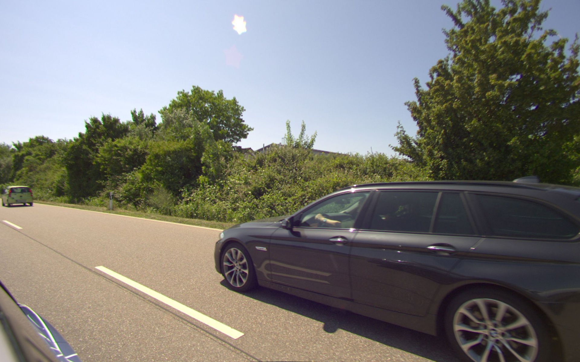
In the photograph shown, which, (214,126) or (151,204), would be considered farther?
(214,126)

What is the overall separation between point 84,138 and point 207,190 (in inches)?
752

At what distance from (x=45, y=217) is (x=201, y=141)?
885 cm

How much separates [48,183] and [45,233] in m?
33.9

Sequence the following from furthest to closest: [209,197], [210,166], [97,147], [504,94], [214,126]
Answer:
[214,126] > [97,147] > [210,166] > [209,197] > [504,94]

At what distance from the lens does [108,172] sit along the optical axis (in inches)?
1069

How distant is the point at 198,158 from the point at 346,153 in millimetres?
9081

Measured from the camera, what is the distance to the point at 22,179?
146 ft

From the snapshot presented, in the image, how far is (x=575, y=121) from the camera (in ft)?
26.9

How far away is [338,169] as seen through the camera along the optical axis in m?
14.4

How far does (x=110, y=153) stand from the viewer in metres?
24.5

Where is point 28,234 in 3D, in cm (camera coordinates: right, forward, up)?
(-816, 956, -169)

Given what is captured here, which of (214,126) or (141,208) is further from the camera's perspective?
(214,126)

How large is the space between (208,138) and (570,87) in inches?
594

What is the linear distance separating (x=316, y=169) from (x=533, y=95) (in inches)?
335

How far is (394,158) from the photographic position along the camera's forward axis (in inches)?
550

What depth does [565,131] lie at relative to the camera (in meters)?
7.92

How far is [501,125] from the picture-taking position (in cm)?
789

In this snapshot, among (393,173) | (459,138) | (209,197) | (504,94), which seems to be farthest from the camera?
(209,197)

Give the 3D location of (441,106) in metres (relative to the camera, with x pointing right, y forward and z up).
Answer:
(4.75, 9.18, 2.19)

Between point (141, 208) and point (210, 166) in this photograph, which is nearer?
point (210, 166)

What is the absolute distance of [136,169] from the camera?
23663 millimetres

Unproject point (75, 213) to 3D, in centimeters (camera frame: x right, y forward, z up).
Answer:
(-1174, 1689, -185)
